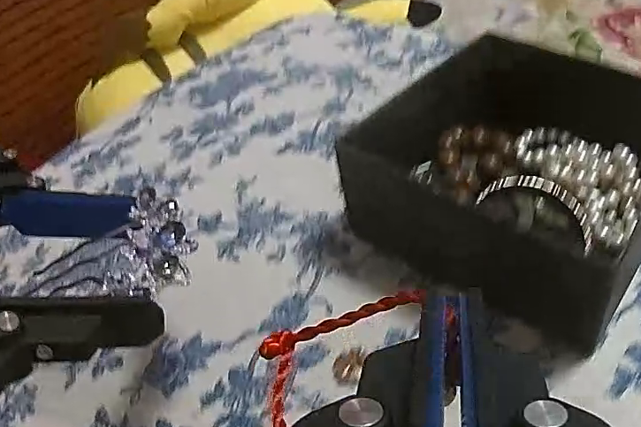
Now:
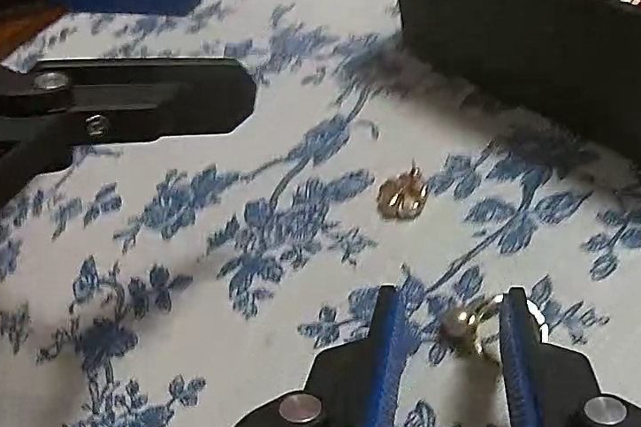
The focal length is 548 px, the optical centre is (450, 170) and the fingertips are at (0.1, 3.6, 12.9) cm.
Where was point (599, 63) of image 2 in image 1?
[501, 262]
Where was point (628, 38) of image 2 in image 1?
[520, 248]
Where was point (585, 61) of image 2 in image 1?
[491, 260]
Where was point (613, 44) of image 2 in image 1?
[512, 250]
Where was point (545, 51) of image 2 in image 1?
[460, 250]
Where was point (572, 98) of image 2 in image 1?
[487, 278]
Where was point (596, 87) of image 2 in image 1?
[502, 278]
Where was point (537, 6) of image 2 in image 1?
[450, 219]
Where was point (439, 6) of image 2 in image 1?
[375, 206]
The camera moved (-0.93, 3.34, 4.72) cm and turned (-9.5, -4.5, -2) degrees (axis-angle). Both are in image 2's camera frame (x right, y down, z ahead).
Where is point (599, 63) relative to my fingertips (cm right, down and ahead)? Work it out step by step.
Match in image 1: (501, 262)
Lens distortion: small
Corrected for the turn = (501, 262) rotated by (9.5, 4.5, 2) degrees = (542, 173)
Parallax in y = 173 - 63 = 110 px
Pixels from centre = 173 - 170 = 3 px
Depth = (focal length · move down - pixels from centre · move ahead) / parallax = (548 · 3.34 - 3 · 4.72) / 110 = (1830.32 - 14.16) / 110 = 1816.16 / 110 = 16.5 cm
Right of the camera ≈ 4.7 cm
Down from the camera ≈ -3.4 cm
Offset = (right, down, depth) - fingertips = (4.7, -3.4, 16.5) - (0.1, 3.6, 12.9) = (4.6, -7.0, 3.6) cm
Would the fingertips close on that exact spot? no
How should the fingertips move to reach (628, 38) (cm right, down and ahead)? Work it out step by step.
Match in image 1: (520, 248)
Lens distortion: noticeable, but triangulation still works here
Corrected for the turn = (520, 248) rotated by (9.5, 4.5, 2) degrees = (562, 160)
Parallax in y = 160 - 38 = 122 px
Pixels from centre = 160 - 170 = -10 px
Depth = (focal length · move down - pixels from centre · move ahead) / parallax = (548 · 3.34 - (-10) · 4.72) / 122 = (1830.32 - (-47.2)) / 122 = 1877.52 / 122 = 15.4 cm
Right of the camera ≈ 5.3 cm
Down from the camera ≈ -3.9 cm
Offset = (right, down, depth) - fingertips = (5.3, -3.9, 15.4) - (0.1, 3.6, 12.9) = (5.2, -7.5, 2.5) cm
Would the fingertips close on that exact spot? no
